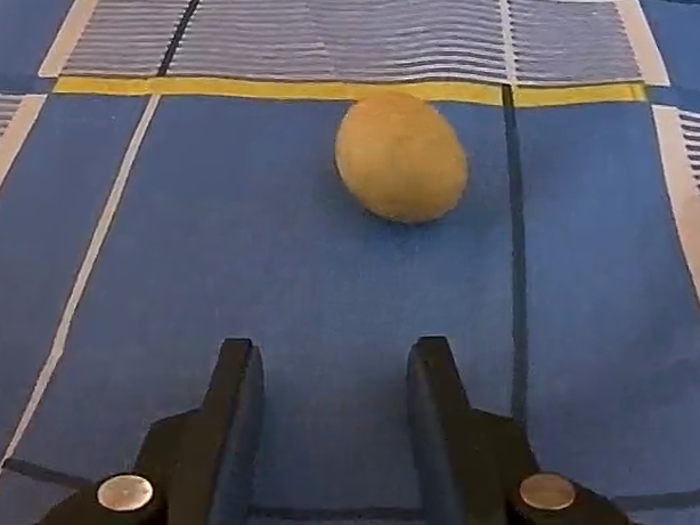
**Question:** What's the actual width across the round yellow-brown fruit? Use millimeters.
**Answer:** 30

**Question:** How far off is the round yellow-brown fruit from whoever took this picture? Use millimeters.
**Answer:** 137

